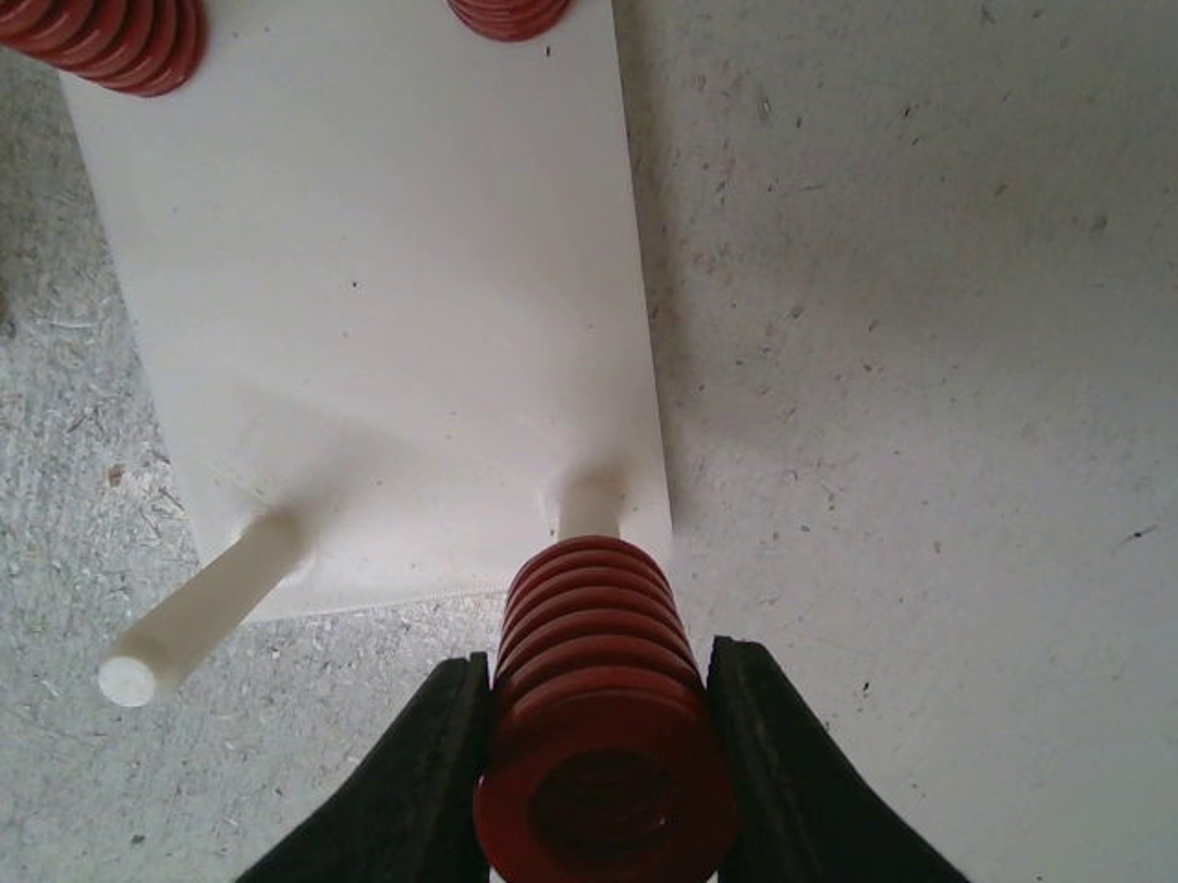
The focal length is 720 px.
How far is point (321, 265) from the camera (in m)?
0.166
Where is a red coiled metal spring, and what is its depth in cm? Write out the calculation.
Pixel: (602, 786)
Opposite edges: (496, 710), (705, 710)
Size in the image = 705 - 496 = 209 px
Physical size ≈ 2.5 cm
Depth = focal length * physical size / size in the image = 720 * 2.5 / 209 = 8.6 cm
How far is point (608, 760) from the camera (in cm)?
8.9
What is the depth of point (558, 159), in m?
0.168
